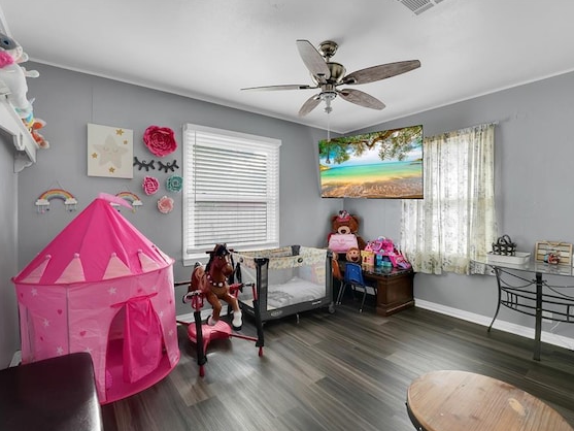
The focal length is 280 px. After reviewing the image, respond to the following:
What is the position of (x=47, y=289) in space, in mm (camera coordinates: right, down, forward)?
(-1436, 444, 1755)

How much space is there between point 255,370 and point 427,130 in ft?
11.2

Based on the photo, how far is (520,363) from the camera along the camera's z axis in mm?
2359

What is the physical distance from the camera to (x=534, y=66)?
98.5 inches

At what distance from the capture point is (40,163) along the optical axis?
8.33 ft

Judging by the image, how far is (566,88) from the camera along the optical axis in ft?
8.50

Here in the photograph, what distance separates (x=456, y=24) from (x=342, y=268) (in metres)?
2.87

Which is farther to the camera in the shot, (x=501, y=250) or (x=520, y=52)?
(x=501, y=250)

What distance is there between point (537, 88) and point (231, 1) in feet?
9.83

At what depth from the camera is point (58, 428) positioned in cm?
101

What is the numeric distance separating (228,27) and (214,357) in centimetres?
262

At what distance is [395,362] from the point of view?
2.40m

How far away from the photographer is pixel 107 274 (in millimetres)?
1889

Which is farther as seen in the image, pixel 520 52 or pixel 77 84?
pixel 77 84

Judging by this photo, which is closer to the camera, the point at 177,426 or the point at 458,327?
the point at 177,426

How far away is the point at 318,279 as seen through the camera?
353 cm

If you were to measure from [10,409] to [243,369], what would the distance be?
1489mm

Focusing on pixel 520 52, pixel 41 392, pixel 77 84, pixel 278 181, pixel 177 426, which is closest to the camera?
pixel 41 392

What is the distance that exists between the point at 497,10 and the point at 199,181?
9.81 feet

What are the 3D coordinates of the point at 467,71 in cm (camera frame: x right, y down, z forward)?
(169, -134, 262)

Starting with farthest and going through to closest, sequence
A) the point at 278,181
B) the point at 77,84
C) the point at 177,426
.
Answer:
the point at 278,181 → the point at 77,84 → the point at 177,426

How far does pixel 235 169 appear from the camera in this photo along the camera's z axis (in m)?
3.64

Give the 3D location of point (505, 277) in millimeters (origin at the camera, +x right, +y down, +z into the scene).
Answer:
(2353, 671, 2999)
